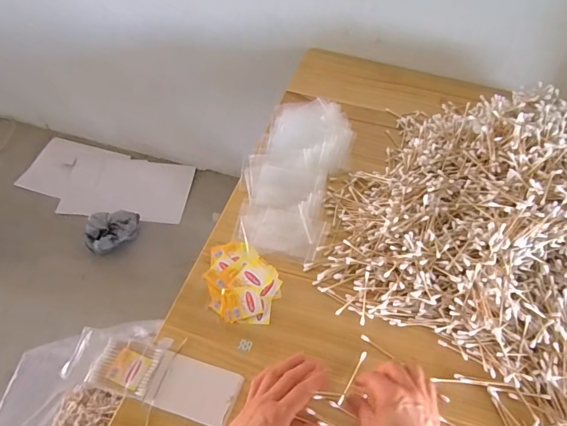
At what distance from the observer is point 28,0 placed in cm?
196.0

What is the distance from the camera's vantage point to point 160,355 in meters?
0.537

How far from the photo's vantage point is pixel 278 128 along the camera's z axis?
72.0cm

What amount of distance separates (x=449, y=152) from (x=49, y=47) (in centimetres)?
211.6

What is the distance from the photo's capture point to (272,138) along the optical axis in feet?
2.338

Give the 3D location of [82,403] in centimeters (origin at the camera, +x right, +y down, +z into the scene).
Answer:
(-50.3, 48.3, 103.3)

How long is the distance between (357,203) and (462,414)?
1.106 ft

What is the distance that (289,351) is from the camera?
0.529 metres

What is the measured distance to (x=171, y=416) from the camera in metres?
0.495

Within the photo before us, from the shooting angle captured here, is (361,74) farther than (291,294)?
Yes

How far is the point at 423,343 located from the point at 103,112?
2.249 metres

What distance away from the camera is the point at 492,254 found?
50.5 cm

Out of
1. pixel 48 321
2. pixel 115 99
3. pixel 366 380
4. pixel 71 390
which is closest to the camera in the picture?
pixel 366 380

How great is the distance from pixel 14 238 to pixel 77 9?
1058mm

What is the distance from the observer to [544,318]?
0.473m

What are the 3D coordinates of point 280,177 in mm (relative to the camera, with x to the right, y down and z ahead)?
(-2, -60, 672)

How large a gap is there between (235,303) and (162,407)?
156mm

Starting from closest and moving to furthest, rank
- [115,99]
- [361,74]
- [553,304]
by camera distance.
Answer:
[553,304]
[361,74]
[115,99]

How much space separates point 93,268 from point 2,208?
0.844 meters

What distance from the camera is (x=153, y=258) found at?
1593 mm

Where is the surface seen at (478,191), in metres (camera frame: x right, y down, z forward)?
(0.293, -0.033, 0.563)

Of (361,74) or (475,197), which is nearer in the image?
(475,197)

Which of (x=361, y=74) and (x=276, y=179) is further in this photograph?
(x=361, y=74)
